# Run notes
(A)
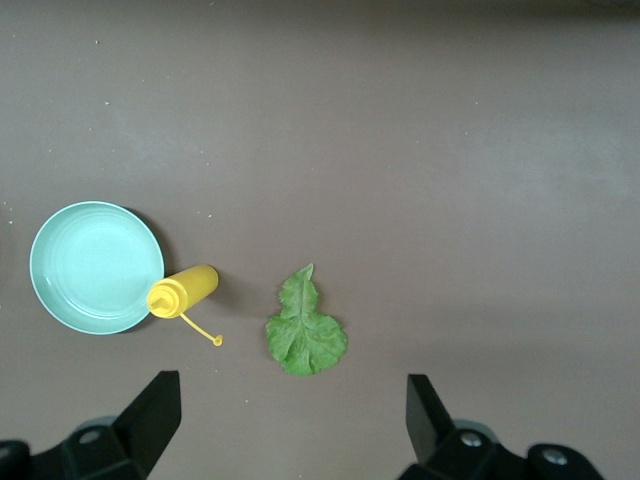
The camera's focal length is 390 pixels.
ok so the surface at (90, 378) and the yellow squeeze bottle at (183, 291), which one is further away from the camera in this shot surface at (90, 378)
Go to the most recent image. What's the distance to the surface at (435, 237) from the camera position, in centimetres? 58
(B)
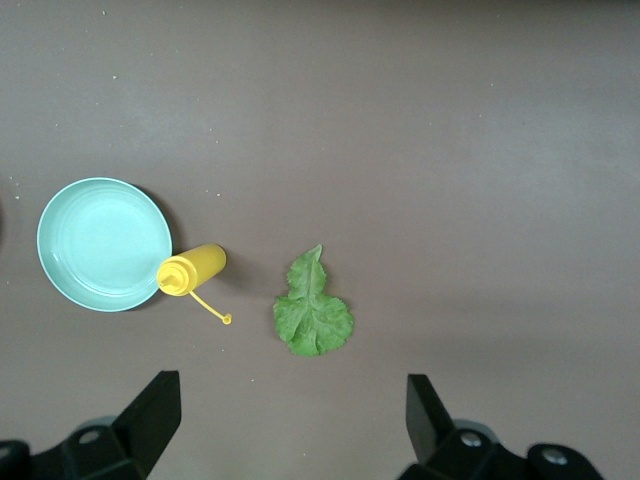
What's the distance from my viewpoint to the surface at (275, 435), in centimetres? 63
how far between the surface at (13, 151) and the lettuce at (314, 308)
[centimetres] 51
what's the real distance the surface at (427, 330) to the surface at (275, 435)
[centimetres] 30
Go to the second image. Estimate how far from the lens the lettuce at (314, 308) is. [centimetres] 58
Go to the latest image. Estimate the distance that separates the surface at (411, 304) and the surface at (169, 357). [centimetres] 39
